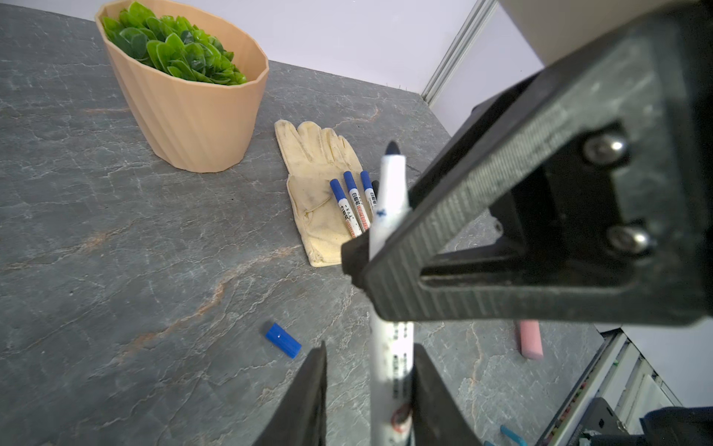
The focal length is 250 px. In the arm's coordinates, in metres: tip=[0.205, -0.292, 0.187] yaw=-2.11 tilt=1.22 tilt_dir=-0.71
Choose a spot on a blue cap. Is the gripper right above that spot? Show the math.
Blue cap: at (282, 339)
Spot straight below the gripper: (359, 364)
Gap right in the picture ≈ -0.005 m
Gap up in the picture ≈ 0.052 m
Picture right, in the arm's axes = (cos(yaw), sin(yaw)) = (cos(-2.11), sin(-2.11)) = (-0.513, -0.858)
Picture up, in the arm's axes = (-sin(yaw), cos(yaw)) = (0.858, -0.513)
Move = gap right × picture right + gap up × picture up = -0.005 × (-0.513, -0.858) + 0.052 × (0.858, -0.513) = (0.047, -0.022) m
Target = tip + move = (0.205, -0.292) + (0.047, -0.022) = (0.252, -0.314) m
Distance to move = √(0.047² + (-0.022)²) = 0.052 m
Lined up (within 0.02 m)? 0.052 ≥ 0.02, so no
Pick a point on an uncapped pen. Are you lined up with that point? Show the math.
Uncapped pen: at (389, 201)
Spot straight below the gripper: (359, 364)
Gap right in the picture ≈ -0.014 m (measured parallel to the ground, though from here the point appears right of the landing spot)
Gap up in the picture ≈ 0.028 m
Picture right, in the arm's axes = (cos(yaw), sin(yaw)) = (cos(-2.11), sin(-2.11)) = (-0.513, -0.858)
Picture up, in the arm's axes = (-sin(yaw), cos(yaw)) = (0.858, -0.513)
Move = gap right × picture right + gap up × picture up = -0.014 × (-0.513, -0.858) + 0.028 × (0.858, -0.513) = (0.031, -0.002) m
Target = tip + move = (0.205, -0.292) + (0.031, -0.002) = (0.236, -0.294) m
Distance to move = √(0.031² + (-0.002)²) = 0.031 m
Lined up (within 0.02 m)? 0.031 ≥ 0.02, so no
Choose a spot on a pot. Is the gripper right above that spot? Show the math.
Pot: at (185, 104)
Spot straight below the gripper: (359, 364)
Gap right in the picture ≈ -0.138 m
Gap up in the picture ≈ 0.195 m
Picture right, in the arm's axes = (cos(yaw), sin(yaw)) = (cos(-2.11), sin(-2.11)) = (-0.513, -0.858)
Picture up, in the arm's axes = (-sin(yaw), cos(yaw)) = (0.858, -0.513)
Move = gap right × picture right + gap up × picture up = -0.138 × (-0.513, -0.858) + 0.195 × (0.858, -0.513) = (0.238, 0.018) m
Target = tip + move = (0.205, -0.292) + (0.238, 0.018) = (0.443, -0.274) m
Distance to move = √(0.238² + 0.018²) = 0.239 m
Lined up (within 0.02 m)? 0.239 ≥ 0.02, so no
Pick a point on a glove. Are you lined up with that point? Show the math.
Glove: at (316, 154)
Spot straight below the gripper: (359, 364)
Gap right in the picture ≈ -0.003 m
Gap up in the picture ≈ 0.309 m
Picture right, in the arm's axes = (cos(yaw), sin(yaw)) = (cos(-2.11), sin(-2.11)) = (-0.513, -0.858)
Picture up, in the arm's axes = (-sin(yaw), cos(yaw)) = (0.858, -0.513)
Move = gap right × picture right + gap up × picture up = -0.003 × (-0.513, -0.858) + 0.309 × (0.858, -0.513) = (0.267, -0.156) m
Target = tip + move = (0.205, -0.292) + (0.267, -0.156) = (0.472, -0.448) m
Distance to move = √(0.267² + (-0.156)²) = 0.309 m
Lined up (within 0.02 m)? 0.309 ≥ 0.02, so no
